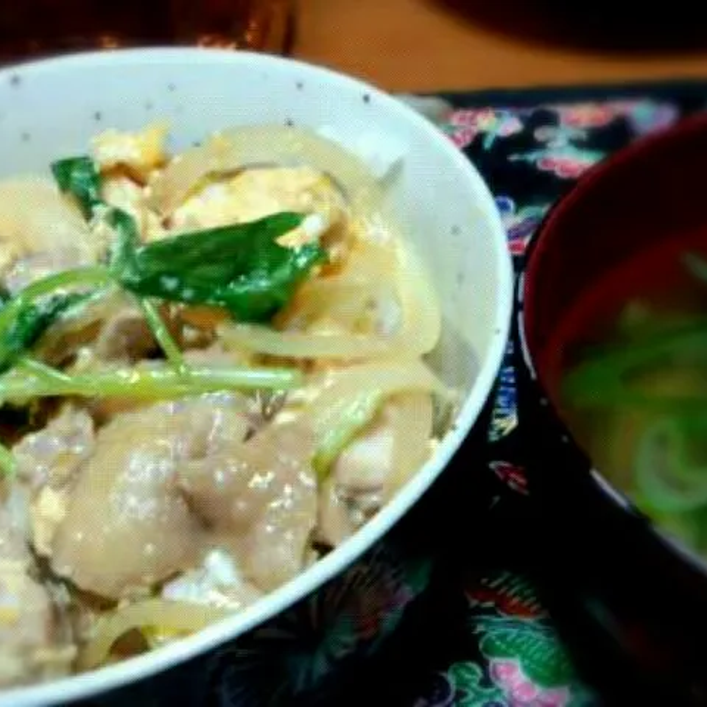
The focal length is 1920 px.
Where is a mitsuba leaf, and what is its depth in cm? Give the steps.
Position in the image: (226, 267)
Edges: (117, 276), (324, 259)
Size in pixels = √((324 − 117)² + (276 − 259)²) = 208 px
Physical size ≈ 3.9 cm
Depth = focal length × physical size ÷ size in pixels = 1920 × 3.9 ÷ 208 = 36.0 cm
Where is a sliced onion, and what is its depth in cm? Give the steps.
Position in the image: (261, 155)
Edges: (149, 181), (361, 161)
Size in pixels = √((361 − 149)² + (181 − 161)²) = 213 px
Physical size ≈ 4.4 cm
Depth = focal length × physical size ÷ size in pixels = 1920 × 4.4 ÷ 213 = 39.7 cm
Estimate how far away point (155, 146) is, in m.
0.399
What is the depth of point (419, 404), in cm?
35.8
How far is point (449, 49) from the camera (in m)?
0.532
